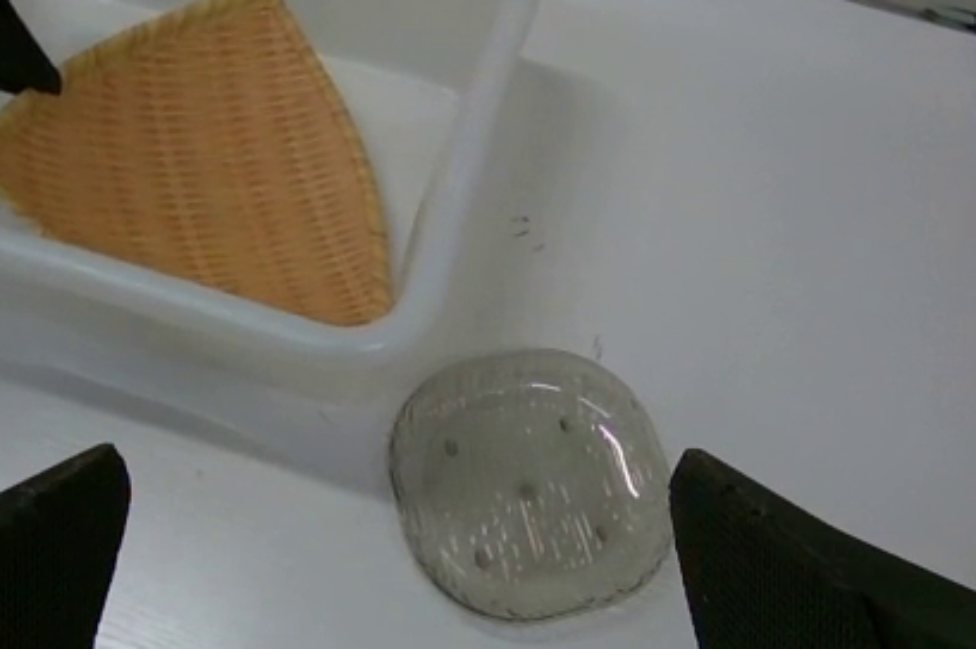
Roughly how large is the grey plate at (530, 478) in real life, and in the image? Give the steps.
Actual size ≈ 14.8 cm
Opposite edges: (399, 510), (665, 457)
Size in pixels = √((665 − 399)² + (510 − 457)²) = 271 px
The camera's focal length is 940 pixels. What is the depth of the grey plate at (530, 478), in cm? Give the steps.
Distance from the camera = focal length × actual size / size in pixels = 940 × 14.8 / 271 = 51.3 cm
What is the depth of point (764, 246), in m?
0.59
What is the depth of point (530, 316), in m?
0.55
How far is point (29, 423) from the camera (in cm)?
49.0
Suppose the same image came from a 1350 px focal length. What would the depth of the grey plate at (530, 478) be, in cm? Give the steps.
Distance from the camera = focal length × actual size / size in pixels = 1350 × 14.8 / 271 = 73.7 cm
